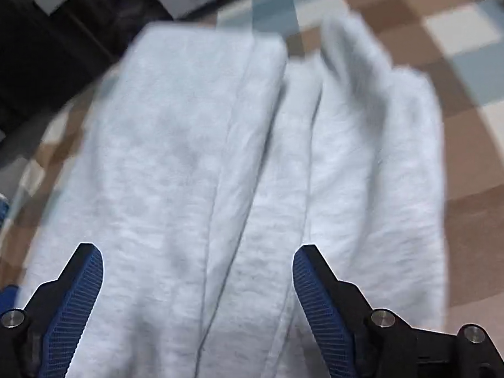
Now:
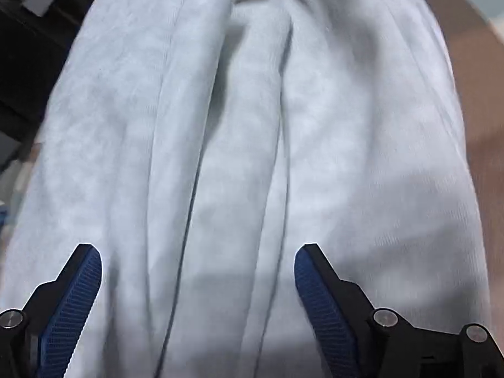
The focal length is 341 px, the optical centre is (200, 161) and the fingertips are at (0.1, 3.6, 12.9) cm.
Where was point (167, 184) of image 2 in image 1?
[230, 211]
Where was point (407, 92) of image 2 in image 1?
[406, 155]
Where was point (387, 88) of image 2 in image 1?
[390, 151]
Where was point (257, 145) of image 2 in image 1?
[297, 187]
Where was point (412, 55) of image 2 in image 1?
[413, 128]
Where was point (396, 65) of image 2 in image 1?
[400, 133]
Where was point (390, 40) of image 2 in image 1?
[397, 113]
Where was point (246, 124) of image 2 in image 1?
[290, 170]
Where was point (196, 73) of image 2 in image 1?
[259, 126]
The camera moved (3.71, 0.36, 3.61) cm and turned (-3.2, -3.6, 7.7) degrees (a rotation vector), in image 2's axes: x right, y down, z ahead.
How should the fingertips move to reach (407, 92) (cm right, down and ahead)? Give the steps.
In image 1: (406, 155)
Lens distortion: too large to triangulate
Depth ~ 11.9 cm
Right of the camera ~ 8.5 cm
Down from the camera ~ -2.8 cm
Offset = (right, down, depth) - fingertips = (8.5, -2.8, 11.9) - (0.1, 3.6, 12.9) = (8.4, -6.4, -1.0) cm
Would the fingertips close on that exact spot? no
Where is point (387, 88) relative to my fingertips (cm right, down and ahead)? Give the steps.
In image 1: (390, 151)
Lens distortion: too large to triangulate
Depth ~ 12.6 cm
Right of the camera ~ 7.9 cm
Down from the camera ~ -3.1 cm
Offset = (right, down, depth) - fingertips = (7.9, -3.1, 12.6) - (0.1, 3.6, 12.9) = (7.8, -6.7, -0.3) cm
Would the fingertips close on that exact spot? no
